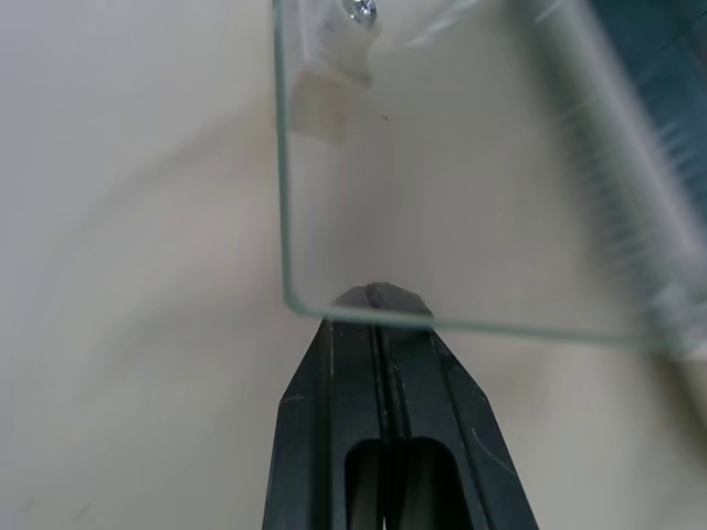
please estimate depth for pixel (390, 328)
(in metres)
0.074 metres

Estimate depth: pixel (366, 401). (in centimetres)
6.2 centimetres

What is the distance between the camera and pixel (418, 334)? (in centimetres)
7.4 centimetres

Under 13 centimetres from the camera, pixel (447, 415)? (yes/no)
yes

